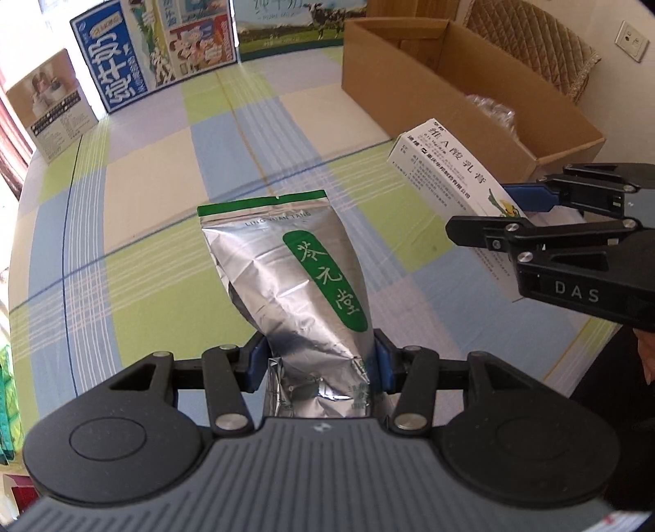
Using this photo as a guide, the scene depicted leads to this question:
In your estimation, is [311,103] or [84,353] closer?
[84,353]

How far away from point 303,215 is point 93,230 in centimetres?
32.2

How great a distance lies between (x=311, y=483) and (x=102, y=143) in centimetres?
56.2

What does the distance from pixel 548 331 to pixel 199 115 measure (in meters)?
0.555

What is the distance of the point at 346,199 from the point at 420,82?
0.519ft

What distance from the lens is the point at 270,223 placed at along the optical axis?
15.0 centimetres

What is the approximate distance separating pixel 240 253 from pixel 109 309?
0.771 feet

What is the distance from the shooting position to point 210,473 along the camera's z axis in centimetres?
4.3

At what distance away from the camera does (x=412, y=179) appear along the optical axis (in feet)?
0.596

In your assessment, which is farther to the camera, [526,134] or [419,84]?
[526,134]

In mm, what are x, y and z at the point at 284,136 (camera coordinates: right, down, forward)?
(-50, -167, 387)

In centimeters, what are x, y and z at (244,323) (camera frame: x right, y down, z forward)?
(-6.9, 5.7, 26.5)

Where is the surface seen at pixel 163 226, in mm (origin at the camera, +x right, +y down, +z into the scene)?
(-181, -38, 315)

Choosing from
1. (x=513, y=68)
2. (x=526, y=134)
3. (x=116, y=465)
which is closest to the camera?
(x=116, y=465)

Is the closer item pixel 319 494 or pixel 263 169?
pixel 319 494

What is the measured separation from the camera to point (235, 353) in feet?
0.344

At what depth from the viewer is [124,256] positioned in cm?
29.6

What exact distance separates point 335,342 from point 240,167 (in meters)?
0.303

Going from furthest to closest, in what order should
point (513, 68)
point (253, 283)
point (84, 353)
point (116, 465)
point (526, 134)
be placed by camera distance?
point (526, 134) → point (513, 68) → point (84, 353) → point (253, 283) → point (116, 465)

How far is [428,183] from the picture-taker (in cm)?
17.4

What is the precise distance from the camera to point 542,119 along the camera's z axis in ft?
1.069

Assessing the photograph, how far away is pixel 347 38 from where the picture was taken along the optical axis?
1.166 ft

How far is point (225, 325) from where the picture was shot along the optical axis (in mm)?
263
